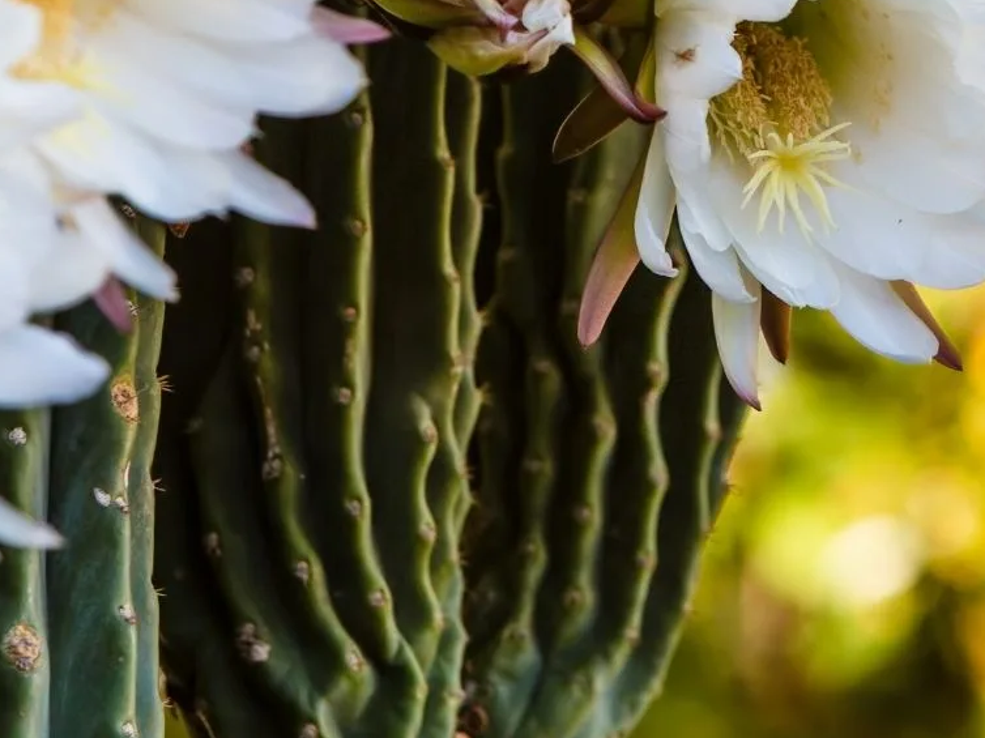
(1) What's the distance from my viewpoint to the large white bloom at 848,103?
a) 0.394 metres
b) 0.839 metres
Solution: b
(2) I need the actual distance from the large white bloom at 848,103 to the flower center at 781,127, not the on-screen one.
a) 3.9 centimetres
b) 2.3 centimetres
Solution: b
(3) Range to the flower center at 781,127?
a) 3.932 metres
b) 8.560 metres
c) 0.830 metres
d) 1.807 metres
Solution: c
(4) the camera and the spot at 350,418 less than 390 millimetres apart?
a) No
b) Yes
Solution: a
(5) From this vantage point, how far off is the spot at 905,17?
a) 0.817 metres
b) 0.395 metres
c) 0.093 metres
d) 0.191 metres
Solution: a
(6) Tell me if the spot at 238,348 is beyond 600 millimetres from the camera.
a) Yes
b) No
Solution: a
